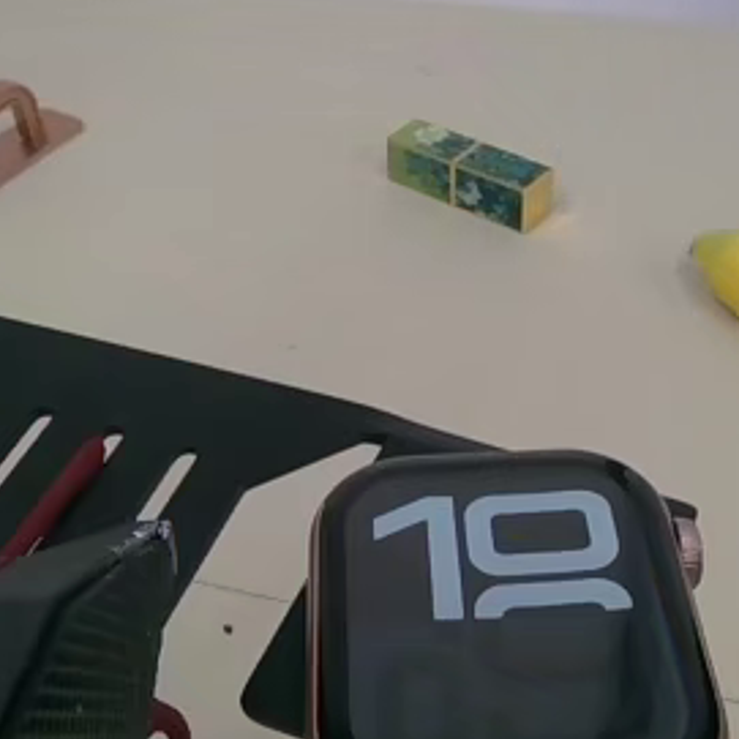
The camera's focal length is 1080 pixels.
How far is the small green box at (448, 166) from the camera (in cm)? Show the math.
True size ≈ 7.6 cm
Opposite edges: (389, 145), (550, 204)
Apparent size = sqrt((550 - 389)^2 + (204 - 145)^2) = 171 px
Depth = focal length * true size / apparent size = 1080 * 7.6 / 171 = 48.0 cm
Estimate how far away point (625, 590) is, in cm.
10.1
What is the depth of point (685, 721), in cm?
9.2
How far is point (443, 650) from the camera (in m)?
0.098
